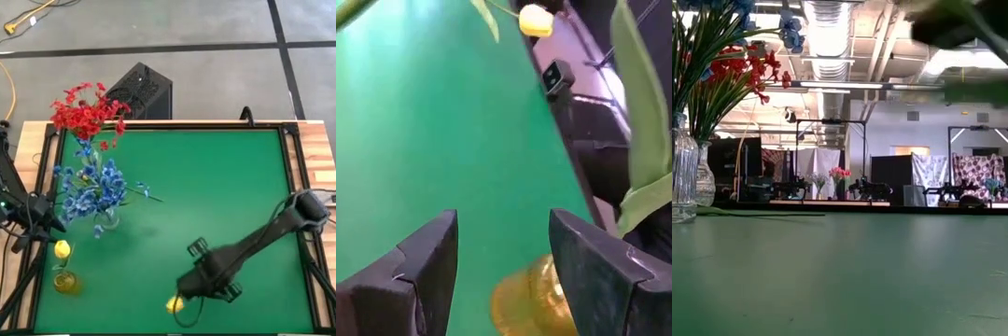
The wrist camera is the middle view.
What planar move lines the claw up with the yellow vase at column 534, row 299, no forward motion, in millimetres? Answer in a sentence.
Translate 35 mm right and 119 mm down.
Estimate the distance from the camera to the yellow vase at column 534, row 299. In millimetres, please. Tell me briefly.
Depth: 235 mm.
